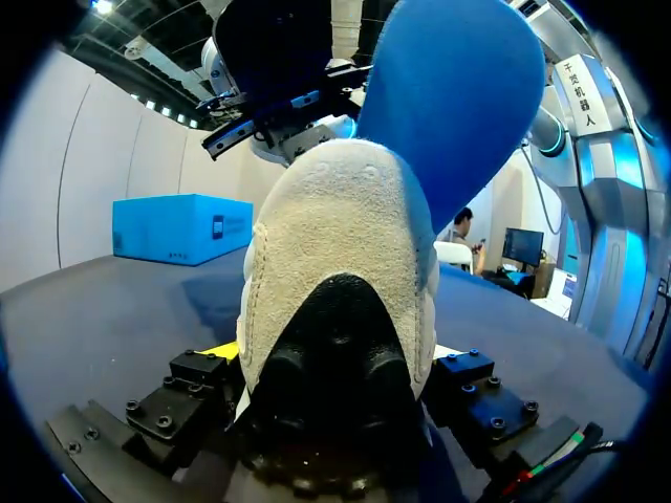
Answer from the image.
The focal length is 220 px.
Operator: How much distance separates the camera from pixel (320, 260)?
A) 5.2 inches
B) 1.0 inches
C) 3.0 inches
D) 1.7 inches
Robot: C
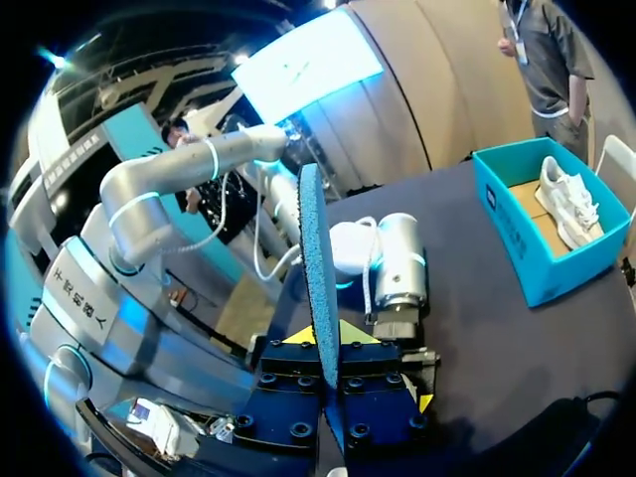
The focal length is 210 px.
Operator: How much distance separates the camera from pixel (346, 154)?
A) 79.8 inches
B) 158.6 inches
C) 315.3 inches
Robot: A
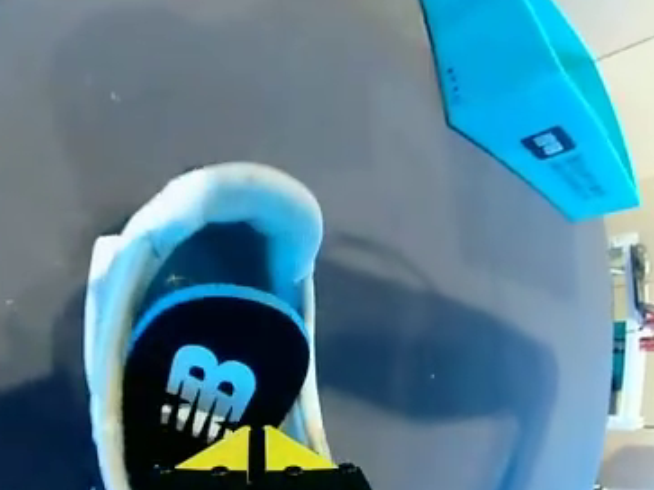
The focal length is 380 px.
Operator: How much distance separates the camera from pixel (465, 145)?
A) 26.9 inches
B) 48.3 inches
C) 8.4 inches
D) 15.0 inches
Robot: D
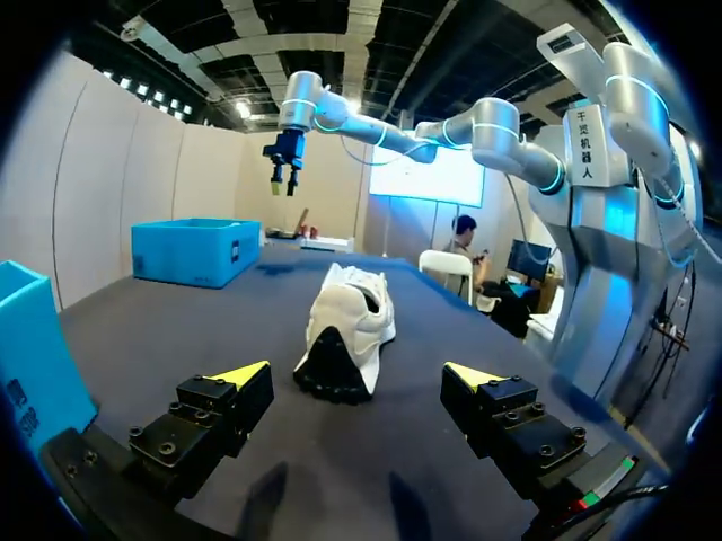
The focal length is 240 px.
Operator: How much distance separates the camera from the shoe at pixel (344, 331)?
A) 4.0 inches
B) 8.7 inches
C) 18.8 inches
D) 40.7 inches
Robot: B
